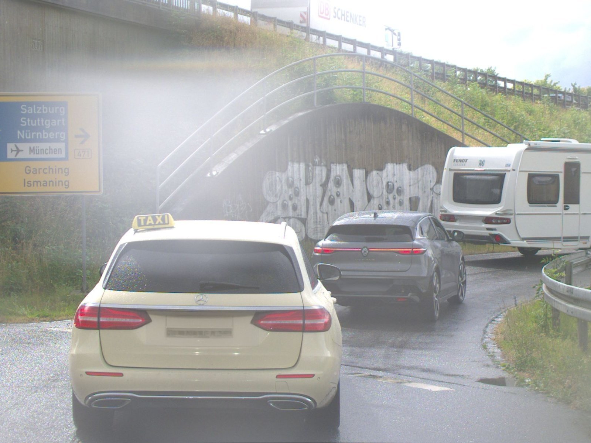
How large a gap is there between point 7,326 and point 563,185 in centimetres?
1383

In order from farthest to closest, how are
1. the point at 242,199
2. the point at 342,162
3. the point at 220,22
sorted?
the point at 220,22 → the point at 342,162 → the point at 242,199

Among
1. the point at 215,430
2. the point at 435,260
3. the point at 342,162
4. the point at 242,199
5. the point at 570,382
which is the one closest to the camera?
the point at 215,430

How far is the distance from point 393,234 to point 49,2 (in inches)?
559

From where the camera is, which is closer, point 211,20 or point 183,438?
point 183,438

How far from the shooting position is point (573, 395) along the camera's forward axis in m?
10.5

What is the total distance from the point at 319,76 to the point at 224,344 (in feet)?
77.1

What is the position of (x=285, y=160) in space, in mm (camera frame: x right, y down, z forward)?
(-220, -1377, 28647)

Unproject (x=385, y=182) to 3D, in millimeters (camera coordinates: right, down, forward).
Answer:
(2222, -969, 31291)

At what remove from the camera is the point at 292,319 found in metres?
7.82

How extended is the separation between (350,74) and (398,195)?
3.91 metres

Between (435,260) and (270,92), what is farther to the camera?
(270,92)

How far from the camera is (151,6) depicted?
32.2 metres

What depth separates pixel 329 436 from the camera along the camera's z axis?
8344 millimetres

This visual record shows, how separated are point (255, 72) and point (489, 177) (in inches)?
288

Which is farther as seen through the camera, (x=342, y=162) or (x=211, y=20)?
(x=211, y=20)

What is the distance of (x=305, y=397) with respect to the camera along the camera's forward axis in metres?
7.76

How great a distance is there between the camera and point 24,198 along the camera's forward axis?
25.8 meters

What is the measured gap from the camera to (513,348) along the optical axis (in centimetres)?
1418

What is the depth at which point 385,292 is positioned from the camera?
55.0ft

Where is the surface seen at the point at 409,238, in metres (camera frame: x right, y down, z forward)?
(1.53, 0.23, 16.89)

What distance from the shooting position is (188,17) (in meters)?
33.3

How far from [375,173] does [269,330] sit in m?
23.5
